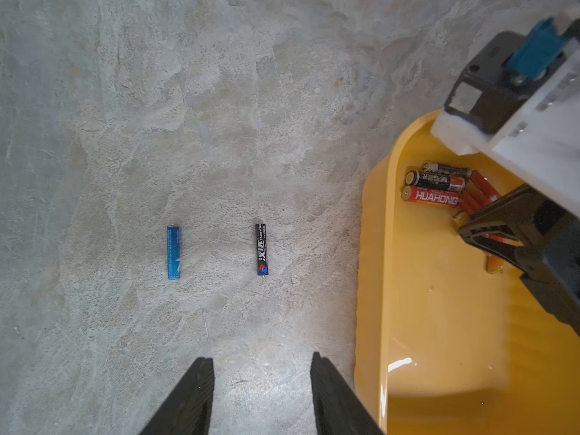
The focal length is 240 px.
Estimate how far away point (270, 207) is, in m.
0.219
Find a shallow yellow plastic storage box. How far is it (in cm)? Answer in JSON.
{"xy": [468, 363], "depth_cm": 21.8}
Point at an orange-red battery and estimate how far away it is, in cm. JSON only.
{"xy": [412, 194], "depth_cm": 21.7}
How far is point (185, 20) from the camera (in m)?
0.223
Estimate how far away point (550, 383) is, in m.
0.201
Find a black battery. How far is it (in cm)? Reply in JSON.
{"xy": [260, 228], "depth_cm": 20.9}
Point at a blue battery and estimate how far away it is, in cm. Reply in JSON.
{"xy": [173, 230], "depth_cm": 20.3}
